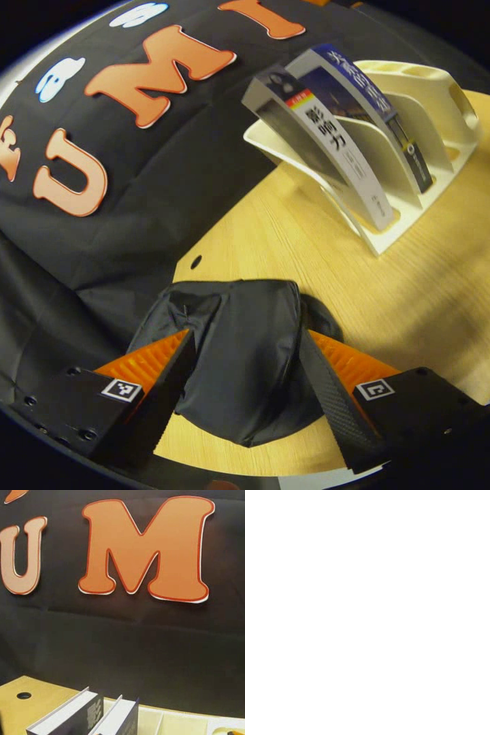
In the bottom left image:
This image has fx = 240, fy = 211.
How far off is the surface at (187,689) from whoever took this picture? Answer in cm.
approximately 59.3 centimeters
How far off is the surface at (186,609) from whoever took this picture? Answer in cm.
approximately 53.9 centimeters
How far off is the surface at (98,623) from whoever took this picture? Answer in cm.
approximately 66.3 centimeters
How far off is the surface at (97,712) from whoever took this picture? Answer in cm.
approximately 31.8 centimeters
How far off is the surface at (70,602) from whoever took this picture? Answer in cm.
approximately 69.3 centimeters
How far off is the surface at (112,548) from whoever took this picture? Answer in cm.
approximately 59.2 centimeters
